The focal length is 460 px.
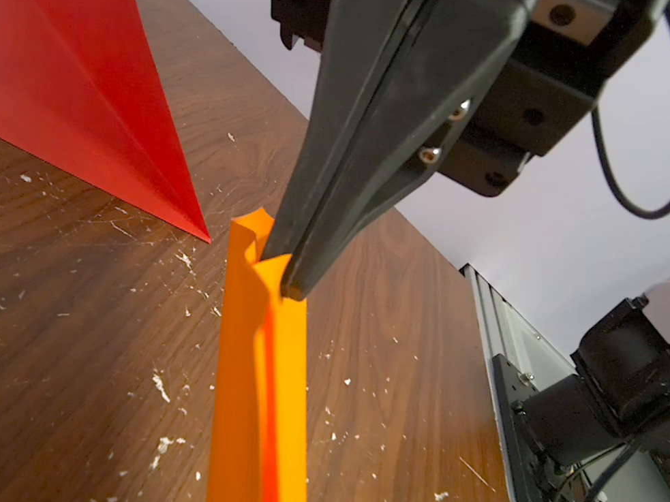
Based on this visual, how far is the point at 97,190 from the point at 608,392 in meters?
0.41

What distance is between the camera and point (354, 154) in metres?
0.11

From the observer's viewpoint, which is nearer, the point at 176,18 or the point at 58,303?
the point at 58,303

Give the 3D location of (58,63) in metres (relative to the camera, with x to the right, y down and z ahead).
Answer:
(-0.181, -0.115, 0.282)

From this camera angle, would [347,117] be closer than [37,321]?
Yes

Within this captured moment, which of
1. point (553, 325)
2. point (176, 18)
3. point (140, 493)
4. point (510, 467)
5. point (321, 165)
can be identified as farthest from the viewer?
point (553, 325)

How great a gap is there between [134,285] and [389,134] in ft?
0.53

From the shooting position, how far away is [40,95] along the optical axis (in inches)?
10.02

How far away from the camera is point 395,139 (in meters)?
0.11

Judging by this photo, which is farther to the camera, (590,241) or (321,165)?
(590,241)

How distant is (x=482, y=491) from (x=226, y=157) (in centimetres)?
30.5

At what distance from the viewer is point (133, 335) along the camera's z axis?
19.8cm

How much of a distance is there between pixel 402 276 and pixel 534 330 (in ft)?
1.13

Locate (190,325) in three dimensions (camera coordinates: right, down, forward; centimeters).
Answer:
(-7.6, 3.7, 22.9)

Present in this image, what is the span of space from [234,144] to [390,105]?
0.32 meters

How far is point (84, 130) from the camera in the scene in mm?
264

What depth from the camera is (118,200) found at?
0.25 m

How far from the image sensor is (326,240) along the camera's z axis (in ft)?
0.38

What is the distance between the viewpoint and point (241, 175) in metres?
0.38

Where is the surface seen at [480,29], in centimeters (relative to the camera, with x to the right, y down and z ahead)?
(3.1, -4.6, 11.5)

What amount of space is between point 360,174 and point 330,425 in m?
0.18

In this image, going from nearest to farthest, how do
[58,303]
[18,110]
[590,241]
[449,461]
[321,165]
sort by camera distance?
[321,165], [58,303], [18,110], [449,461], [590,241]

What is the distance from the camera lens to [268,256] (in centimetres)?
11.5
